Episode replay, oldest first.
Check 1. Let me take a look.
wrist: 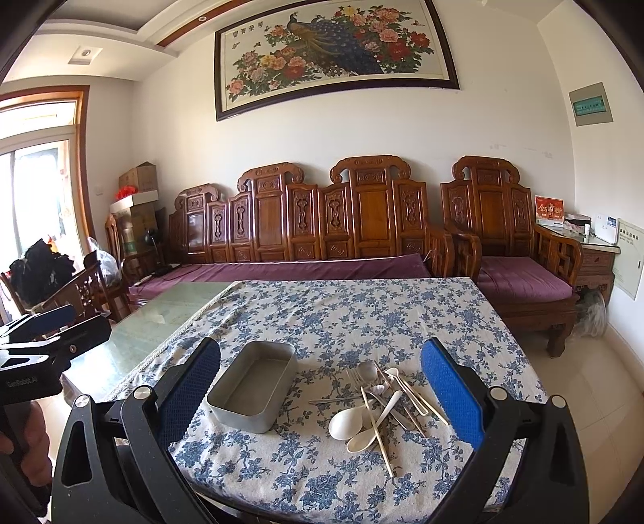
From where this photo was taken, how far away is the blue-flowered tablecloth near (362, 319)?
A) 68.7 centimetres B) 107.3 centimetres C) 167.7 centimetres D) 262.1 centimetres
A
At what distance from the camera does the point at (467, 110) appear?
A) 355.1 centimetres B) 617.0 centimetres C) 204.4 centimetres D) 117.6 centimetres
D
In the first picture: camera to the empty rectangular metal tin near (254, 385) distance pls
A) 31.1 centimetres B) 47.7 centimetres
B
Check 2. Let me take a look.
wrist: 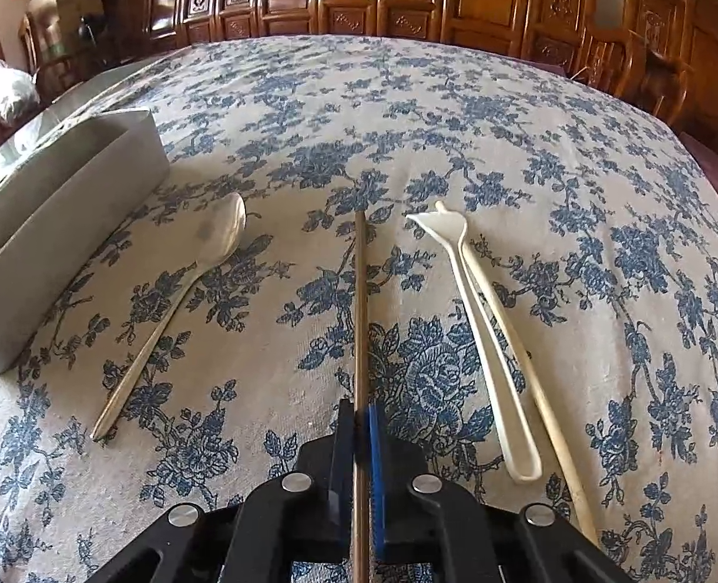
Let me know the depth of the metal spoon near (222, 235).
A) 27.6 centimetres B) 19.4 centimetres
B
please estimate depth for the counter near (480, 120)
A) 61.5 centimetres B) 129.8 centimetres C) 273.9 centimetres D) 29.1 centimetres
D
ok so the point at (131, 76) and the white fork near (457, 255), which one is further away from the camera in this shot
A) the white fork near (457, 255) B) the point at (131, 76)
B
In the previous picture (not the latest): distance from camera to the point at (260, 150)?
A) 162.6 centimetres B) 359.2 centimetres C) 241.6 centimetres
A
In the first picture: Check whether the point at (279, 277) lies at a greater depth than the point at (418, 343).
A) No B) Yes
B
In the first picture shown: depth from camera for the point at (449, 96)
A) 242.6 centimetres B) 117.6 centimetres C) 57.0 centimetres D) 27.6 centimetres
B
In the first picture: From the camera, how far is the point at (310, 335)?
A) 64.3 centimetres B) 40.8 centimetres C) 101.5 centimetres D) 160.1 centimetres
A
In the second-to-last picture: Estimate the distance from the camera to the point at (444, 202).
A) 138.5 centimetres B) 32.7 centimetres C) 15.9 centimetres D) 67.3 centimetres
A
